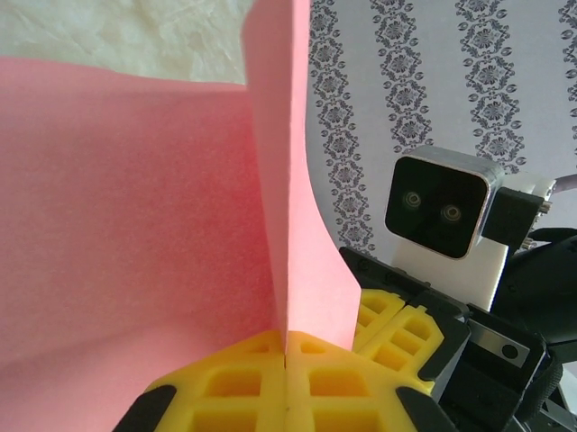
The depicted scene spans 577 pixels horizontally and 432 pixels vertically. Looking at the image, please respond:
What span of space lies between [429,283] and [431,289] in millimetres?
15

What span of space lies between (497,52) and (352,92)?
0.241m

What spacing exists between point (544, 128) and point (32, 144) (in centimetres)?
68.5

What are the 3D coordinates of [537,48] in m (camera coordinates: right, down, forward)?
(0.405, -0.272, 0.557)

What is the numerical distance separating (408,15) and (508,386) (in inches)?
25.65

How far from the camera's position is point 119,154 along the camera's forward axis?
0.240m

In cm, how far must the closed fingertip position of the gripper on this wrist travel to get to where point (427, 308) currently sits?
6.9

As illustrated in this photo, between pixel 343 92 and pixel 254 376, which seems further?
pixel 343 92

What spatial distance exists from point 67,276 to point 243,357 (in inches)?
6.59

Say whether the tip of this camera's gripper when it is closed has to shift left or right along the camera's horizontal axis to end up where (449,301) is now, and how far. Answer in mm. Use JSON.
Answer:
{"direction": "right", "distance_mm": 66}

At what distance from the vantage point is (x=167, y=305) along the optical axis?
0.698 ft

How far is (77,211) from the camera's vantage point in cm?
21.2

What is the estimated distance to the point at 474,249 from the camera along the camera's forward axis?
0.483 ft

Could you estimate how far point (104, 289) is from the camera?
20.3 cm

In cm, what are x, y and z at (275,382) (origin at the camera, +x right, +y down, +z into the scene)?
(-0.1, 3.0, 6.4)

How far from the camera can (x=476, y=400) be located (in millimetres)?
143

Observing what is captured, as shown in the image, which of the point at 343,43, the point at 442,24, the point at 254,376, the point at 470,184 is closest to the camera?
the point at 254,376

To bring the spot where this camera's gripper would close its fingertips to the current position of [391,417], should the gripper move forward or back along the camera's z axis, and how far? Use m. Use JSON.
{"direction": "back", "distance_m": 0.039}

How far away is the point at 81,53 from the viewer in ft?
0.894

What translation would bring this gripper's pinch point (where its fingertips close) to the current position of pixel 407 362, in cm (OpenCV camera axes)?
(3.9, 1.1, 1.7)

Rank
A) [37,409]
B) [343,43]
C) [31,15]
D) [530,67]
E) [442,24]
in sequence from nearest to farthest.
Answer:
[37,409], [31,15], [530,67], [442,24], [343,43]

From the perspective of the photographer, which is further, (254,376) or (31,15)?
(31,15)

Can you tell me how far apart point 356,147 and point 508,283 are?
51.8 centimetres

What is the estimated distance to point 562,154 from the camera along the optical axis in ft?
1.854

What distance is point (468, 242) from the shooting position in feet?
0.470

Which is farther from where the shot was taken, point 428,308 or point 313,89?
point 313,89

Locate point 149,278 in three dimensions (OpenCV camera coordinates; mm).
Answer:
(-81, 36, 215)
